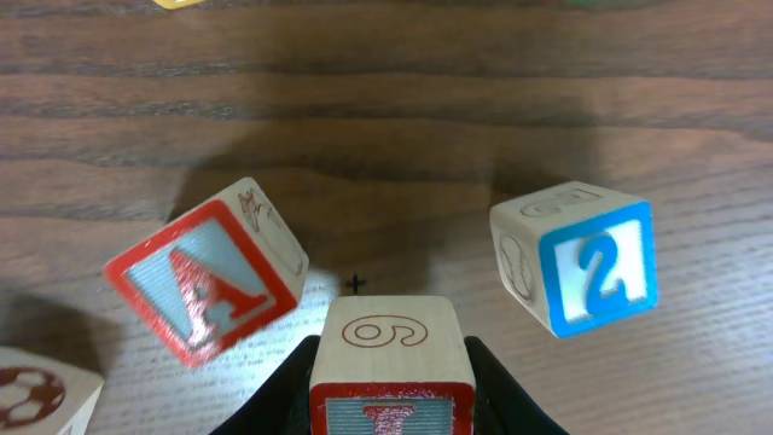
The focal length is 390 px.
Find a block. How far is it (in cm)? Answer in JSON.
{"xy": [210, 279], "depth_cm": 8.3}
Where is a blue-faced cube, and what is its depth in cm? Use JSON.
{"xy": [570, 230], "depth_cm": 9.2}
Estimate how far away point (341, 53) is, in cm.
10.3
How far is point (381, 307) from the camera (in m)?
0.09
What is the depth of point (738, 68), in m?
0.12
